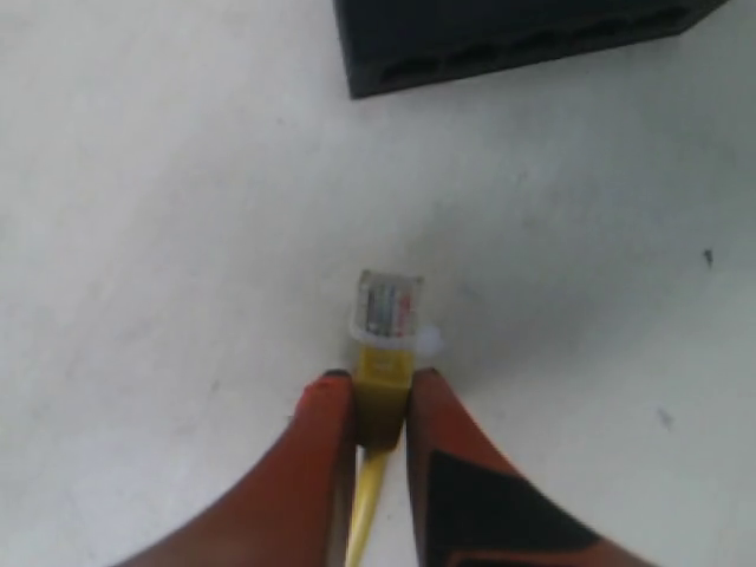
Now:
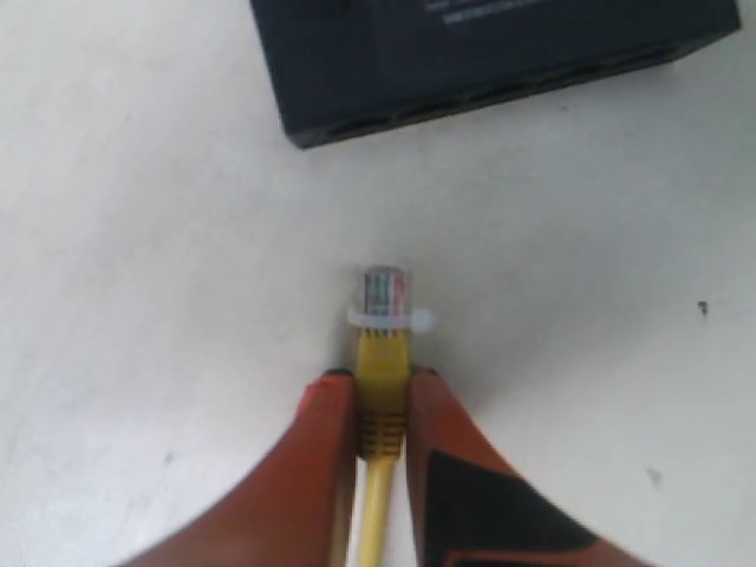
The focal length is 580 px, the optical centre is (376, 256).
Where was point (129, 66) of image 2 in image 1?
[208, 22]
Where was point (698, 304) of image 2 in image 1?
[703, 253]
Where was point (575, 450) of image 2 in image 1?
[597, 384]
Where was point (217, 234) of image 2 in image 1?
[276, 170]
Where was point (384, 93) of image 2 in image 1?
[436, 34]
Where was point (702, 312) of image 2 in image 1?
[706, 261]
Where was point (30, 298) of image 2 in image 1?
[105, 220]
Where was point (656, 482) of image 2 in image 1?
[672, 417]
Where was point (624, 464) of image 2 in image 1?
[642, 399]
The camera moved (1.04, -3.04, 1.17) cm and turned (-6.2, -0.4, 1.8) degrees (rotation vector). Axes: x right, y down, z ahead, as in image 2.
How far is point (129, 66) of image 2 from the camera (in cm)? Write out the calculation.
Same point in image 1: (208, 22)
Lens distortion: small
Corrected for the turn = (208, 22) rotated by (6.2, 0.4, -1.8) degrees = (195, -48)
Parallax in y = -48 − 66 = -114 px
Pixels from centre = -48 − 256 = -304 px
Depth = (focal length × move down − pixels from centre × move ahead) / parallax = (580 × (-3.04) − (-304) × 1.17) / (-114) = (-1763.2 − (-355.68)) / (-114) = -1407.52 / (-114) = 12.3 cm
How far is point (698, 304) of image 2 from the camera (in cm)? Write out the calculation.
Same point in image 1: (703, 253)
Lens distortion: small
Corrected for the turn = (703, 253) rotated by (6.2, 0.4, -1.8) degrees = (710, 179)
Parallax in y = 179 − 304 = -125 px
Pixels from centre = 179 − 256 = -77 px
Depth = (focal length × move down − pixels from centre × move ahead) / parallax = (580 × (-3.04) − (-77) × 1.17) / (-125) = (-1763.2 − (-90.09)) / (-125) = -1673.11 / (-125) = 13.4 cm
